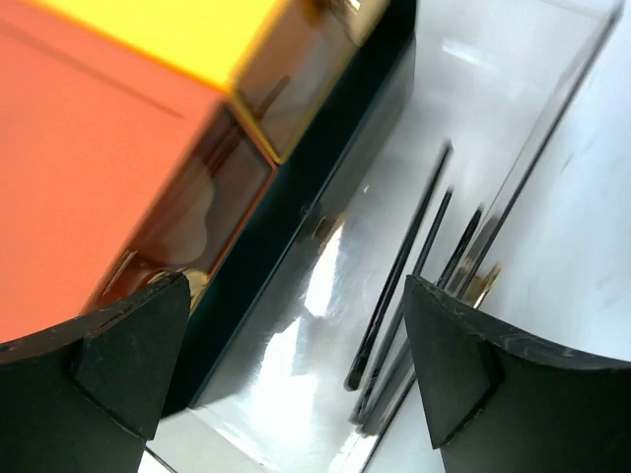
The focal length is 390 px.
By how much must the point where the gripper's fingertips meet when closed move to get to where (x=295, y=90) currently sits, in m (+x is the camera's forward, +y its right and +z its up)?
(0.036, -0.001, 0.089)

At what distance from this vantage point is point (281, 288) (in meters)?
0.312

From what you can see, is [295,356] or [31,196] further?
[295,356]

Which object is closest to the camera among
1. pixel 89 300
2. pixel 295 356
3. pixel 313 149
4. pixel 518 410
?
pixel 518 410

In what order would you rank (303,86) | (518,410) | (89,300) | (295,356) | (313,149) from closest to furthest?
(518,410), (89,300), (303,86), (313,149), (295,356)

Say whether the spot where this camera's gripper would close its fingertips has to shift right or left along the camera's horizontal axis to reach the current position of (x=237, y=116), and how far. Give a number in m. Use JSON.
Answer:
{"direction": "left", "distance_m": 0.023}

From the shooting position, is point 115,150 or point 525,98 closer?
point 115,150

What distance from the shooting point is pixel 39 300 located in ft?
0.446

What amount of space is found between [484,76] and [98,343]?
395mm

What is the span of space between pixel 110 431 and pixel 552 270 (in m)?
0.335

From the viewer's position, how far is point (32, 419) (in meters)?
0.067

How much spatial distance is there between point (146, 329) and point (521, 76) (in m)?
0.391

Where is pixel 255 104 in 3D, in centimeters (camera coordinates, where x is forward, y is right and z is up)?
(16.2, -2.2, 5.7)

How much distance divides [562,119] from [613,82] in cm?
5.4

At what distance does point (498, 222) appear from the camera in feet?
1.083

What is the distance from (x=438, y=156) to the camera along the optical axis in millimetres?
357

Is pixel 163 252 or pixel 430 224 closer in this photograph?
pixel 163 252

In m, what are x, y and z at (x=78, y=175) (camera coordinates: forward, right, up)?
(0.144, -0.087, 0.024)

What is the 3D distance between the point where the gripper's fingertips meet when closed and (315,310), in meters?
0.205

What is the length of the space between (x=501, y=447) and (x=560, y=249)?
0.983 ft

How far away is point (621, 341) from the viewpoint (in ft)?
0.963

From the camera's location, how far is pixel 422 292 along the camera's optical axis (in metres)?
0.122

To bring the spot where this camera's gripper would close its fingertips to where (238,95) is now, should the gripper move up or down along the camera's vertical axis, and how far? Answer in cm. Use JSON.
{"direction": "up", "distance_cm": 7.2}

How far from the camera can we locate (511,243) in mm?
327

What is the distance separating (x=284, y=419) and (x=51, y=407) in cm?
29.0

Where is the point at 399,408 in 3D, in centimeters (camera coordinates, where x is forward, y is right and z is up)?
(31.6, 7.5, -13.8)

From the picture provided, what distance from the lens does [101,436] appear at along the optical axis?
8.8 centimetres
